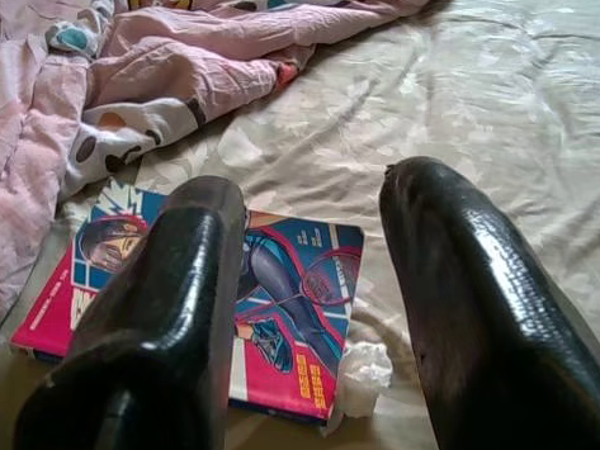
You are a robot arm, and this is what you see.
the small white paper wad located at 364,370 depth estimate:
29 cm
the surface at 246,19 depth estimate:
56 cm
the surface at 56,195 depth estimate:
39 cm
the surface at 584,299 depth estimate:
37 cm
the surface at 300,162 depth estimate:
46 cm
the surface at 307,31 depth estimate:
56 cm
